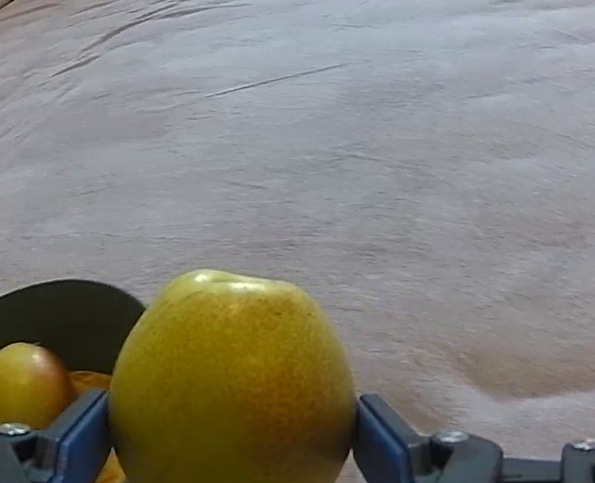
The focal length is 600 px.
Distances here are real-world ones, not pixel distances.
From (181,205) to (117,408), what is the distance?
0.432m

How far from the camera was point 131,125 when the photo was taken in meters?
0.702

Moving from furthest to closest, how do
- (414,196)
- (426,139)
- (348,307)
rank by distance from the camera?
(426,139) > (414,196) > (348,307)

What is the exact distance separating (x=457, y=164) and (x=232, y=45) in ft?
1.456

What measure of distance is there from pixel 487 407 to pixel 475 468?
0.839ft

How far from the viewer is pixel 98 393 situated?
0.127 metres

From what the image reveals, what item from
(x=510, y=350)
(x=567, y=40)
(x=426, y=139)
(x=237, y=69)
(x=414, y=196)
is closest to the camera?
(x=510, y=350)

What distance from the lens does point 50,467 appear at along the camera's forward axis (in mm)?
93

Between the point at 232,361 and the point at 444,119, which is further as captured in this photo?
the point at 444,119

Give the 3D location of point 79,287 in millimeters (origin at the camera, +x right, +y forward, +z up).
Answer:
(-133, 362, -28)

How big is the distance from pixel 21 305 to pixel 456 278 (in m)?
0.287

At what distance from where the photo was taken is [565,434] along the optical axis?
0.298m

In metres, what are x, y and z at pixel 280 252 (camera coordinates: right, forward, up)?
(-0.013, 0.464, -0.008)

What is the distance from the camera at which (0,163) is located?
28.39 inches

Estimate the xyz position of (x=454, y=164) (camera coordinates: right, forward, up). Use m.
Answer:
(0.131, 0.501, 0.064)

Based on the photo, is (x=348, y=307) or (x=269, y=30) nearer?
(x=348, y=307)

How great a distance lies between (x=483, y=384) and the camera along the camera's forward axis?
337 mm

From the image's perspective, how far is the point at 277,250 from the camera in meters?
0.467

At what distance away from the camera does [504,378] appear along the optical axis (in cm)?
33.6

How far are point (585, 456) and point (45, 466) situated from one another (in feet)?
0.292

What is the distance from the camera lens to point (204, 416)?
11.4cm

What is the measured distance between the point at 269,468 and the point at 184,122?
23.60 inches
